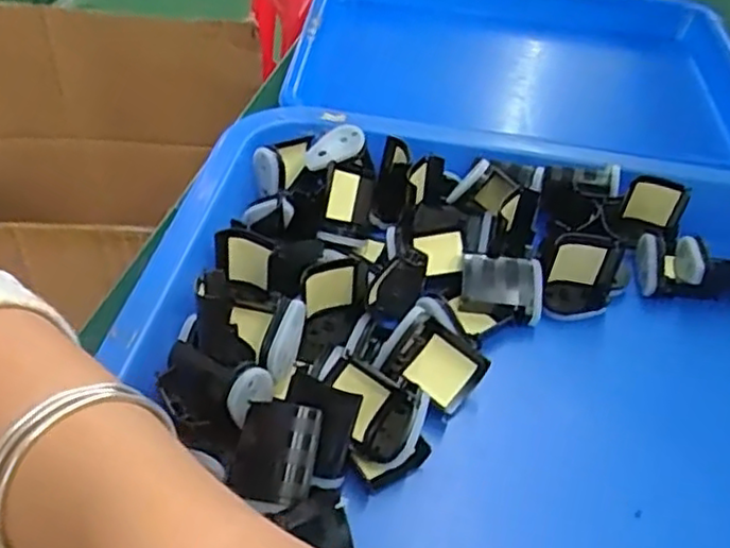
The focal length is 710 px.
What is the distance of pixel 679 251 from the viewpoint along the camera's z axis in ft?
1.295

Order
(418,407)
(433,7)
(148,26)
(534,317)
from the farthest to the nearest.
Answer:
(148,26)
(433,7)
(534,317)
(418,407)

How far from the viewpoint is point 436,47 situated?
632mm

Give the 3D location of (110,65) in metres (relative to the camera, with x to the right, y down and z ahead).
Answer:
(-0.331, -0.271, 0.928)

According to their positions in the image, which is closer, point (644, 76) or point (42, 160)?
point (644, 76)

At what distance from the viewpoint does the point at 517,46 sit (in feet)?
2.062

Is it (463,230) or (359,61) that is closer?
(463,230)

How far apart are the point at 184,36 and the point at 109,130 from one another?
17.4 centimetres

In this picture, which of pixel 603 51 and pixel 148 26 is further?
pixel 148 26

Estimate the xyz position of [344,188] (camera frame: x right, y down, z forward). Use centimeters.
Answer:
(-1.1, -4.5, 37.5)

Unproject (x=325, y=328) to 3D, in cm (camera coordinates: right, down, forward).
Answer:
(-1.9, 2.6, 34.4)

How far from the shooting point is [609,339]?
0.381 metres

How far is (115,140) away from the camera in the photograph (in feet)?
3.257

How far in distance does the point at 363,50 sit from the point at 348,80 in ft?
0.120

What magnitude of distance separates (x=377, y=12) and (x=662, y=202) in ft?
1.092

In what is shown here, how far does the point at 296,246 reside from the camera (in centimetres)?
34.2

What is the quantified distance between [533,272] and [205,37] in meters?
0.698

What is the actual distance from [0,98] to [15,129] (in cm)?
4.4

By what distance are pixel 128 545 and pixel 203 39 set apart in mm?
860

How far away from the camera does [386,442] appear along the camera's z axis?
0.298 m

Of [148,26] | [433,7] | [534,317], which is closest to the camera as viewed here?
[534,317]

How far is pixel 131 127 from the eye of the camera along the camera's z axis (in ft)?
3.239

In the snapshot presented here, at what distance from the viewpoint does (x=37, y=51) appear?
0.907 m
